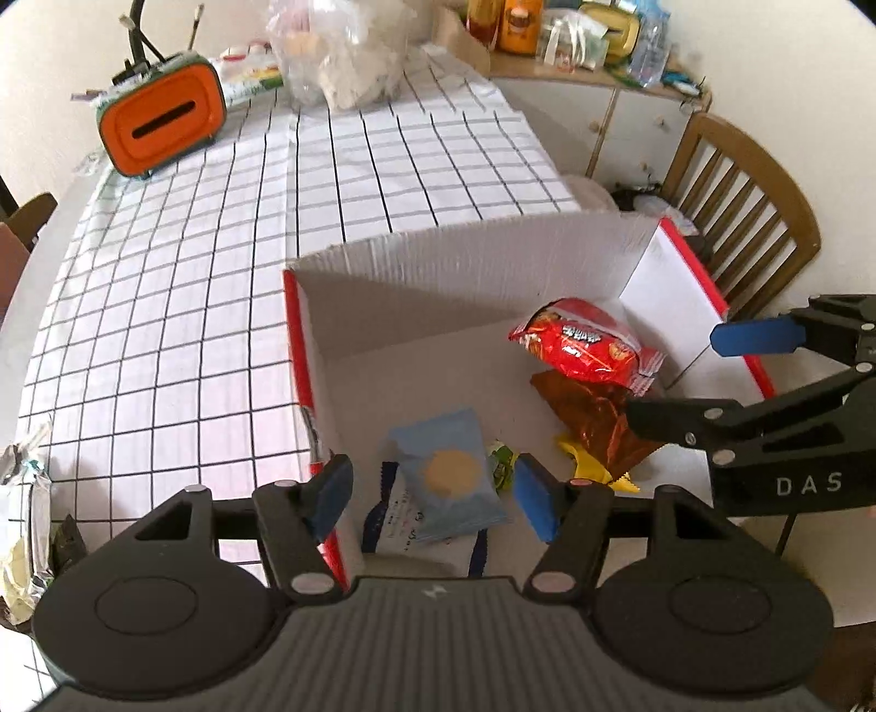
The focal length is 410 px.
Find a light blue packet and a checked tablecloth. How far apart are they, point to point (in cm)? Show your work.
Light blue packet: pixel (448, 476), depth ≈ 24.4 cm
Checked tablecloth: pixel (218, 274), depth ≈ 36.4 cm
Difference in the image plane ≈ 27.6 cm
Depth difference = 36.4 - 24.4 = 12.0 cm
Straight-line distance = √(difference in the image plane² + depth difference²) = √(27.6² + 12.0²) = 30.1 cm
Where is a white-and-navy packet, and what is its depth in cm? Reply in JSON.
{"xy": [395, 531], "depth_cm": 24.2}
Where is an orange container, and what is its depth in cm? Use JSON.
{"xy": [165, 120], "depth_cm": 40.7}
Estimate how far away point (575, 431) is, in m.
0.276
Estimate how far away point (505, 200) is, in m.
0.428
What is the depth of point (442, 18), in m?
0.648
